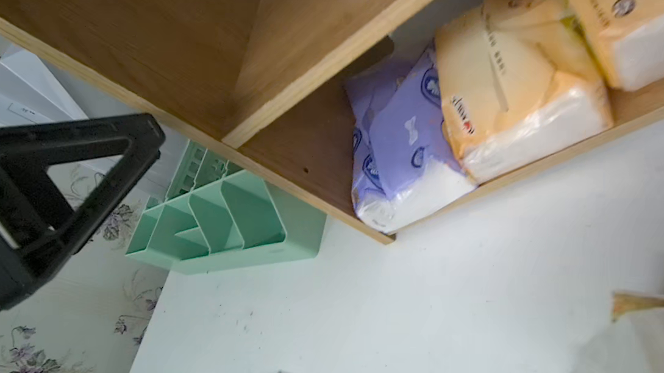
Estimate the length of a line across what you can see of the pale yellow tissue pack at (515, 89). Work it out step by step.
Actual size ≈ 11.4 cm
Edge pixels: (480, 6), (544, 156)
Size in the image = √((544 - 480)² + (156 - 6)²) = 163 px
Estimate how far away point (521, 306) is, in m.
0.263
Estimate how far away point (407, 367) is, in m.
0.297
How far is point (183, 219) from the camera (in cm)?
54.5
